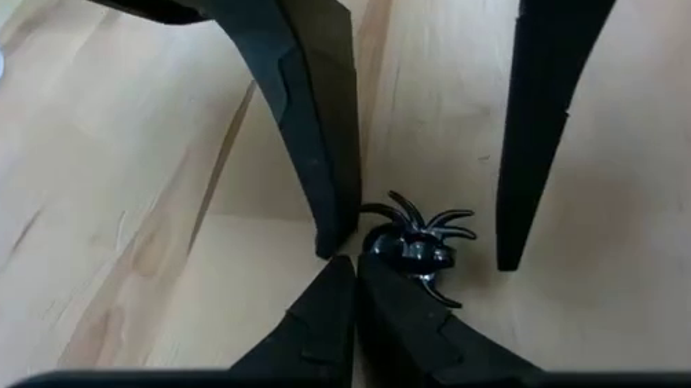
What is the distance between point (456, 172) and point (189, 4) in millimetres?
82

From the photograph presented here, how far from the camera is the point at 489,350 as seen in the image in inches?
2.54

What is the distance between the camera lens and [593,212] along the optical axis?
11.8 cm

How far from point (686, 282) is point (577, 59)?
0.202ft

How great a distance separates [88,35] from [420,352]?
0.20 meters

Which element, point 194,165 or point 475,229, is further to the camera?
point 194,165

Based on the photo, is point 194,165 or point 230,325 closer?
point 230,325

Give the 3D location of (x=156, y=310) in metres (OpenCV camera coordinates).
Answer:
(-0.049, 0.030, 0.111)

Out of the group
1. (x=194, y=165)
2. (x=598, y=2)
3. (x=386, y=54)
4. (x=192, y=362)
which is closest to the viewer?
(x=598, y=2)

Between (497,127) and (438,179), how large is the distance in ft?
0.09

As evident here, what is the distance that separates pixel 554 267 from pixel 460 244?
2.2 centimetres

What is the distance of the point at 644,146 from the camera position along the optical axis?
12.9cm

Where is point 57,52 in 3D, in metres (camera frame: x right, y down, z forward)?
(-0.124, -0.061, 0.182)

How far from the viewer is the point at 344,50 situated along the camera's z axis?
0.13 meters

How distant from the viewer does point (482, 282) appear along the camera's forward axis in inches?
4.29

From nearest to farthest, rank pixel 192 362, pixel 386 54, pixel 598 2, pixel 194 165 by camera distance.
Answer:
pixel 598 2, pixel 192 362, pixel 194 165, pixel 386 54

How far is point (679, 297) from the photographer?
0.340ft

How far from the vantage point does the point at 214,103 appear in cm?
15.4

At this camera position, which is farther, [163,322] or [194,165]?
[194,165]

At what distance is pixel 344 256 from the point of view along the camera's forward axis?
0.11 metres

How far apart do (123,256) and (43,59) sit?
116 mm

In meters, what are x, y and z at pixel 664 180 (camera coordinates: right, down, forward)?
(0.083, -0.003, 0.122)

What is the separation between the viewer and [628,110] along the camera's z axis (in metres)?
0.14
